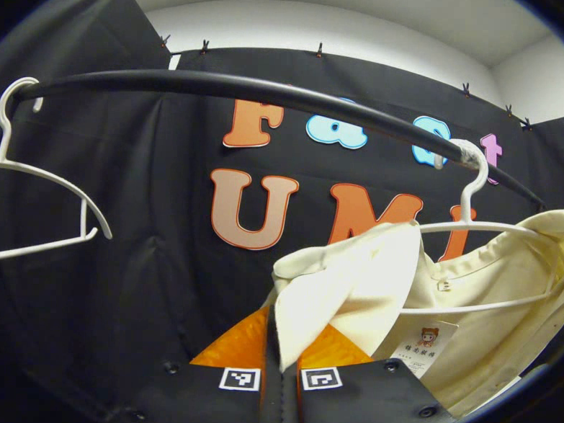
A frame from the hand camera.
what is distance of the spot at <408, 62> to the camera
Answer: 752 millimetres.
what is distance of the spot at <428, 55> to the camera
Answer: 739 millimetres.
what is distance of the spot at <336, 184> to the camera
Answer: 758 millimetres.
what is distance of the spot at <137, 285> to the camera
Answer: 679 millimetres.
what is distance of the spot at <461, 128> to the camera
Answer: 676 millimetres.
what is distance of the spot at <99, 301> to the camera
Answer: 501 millimetres.
